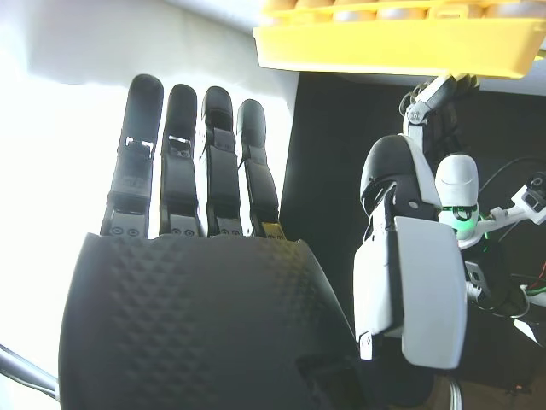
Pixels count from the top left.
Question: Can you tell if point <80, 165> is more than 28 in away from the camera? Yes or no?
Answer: no

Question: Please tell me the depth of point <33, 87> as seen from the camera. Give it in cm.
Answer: The camera is separated from point <33, 87> by 29.6 cm.

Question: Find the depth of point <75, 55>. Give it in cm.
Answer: The distance from the camera to point <75, 55> is 31.5 cm.

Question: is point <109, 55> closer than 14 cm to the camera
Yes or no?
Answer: no

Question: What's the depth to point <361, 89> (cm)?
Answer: The camera is separated from point <361, 89> by 65.0 cm.

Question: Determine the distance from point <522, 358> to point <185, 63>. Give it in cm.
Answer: In the real scene, point <522, 358> and point <185, 63> are separated by 132.8 cm, point to point.

